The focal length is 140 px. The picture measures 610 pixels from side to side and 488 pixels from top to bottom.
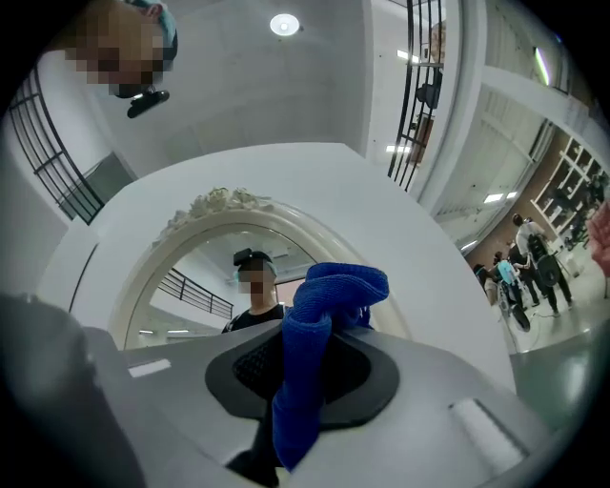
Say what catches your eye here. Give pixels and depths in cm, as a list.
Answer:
- cloth (319, 335): 7.6 cm

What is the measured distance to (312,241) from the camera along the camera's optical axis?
20.5cm

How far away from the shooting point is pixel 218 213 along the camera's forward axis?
27.7 centimetres

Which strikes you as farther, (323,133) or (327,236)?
(323,133)

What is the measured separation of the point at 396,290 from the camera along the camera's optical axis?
0.591ft

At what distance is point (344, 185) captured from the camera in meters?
0.369

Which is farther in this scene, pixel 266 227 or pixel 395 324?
pixel 266 227

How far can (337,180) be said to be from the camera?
38.7cm

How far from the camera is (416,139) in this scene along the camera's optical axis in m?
1.748

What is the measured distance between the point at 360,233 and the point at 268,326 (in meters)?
0.223

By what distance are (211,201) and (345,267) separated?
0.313 metres

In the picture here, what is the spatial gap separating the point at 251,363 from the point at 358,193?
37.7cm

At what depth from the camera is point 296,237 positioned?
0.227 meters

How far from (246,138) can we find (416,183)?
379.7cm

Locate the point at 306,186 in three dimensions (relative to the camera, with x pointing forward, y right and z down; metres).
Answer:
(0.372, 0.005, -0.162)

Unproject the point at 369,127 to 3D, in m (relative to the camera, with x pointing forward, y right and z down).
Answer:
(2.780, 1.591, -2.938)

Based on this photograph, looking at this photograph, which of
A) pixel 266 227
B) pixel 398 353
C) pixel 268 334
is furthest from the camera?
pixel 266 227

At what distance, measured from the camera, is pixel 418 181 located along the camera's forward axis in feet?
6.158
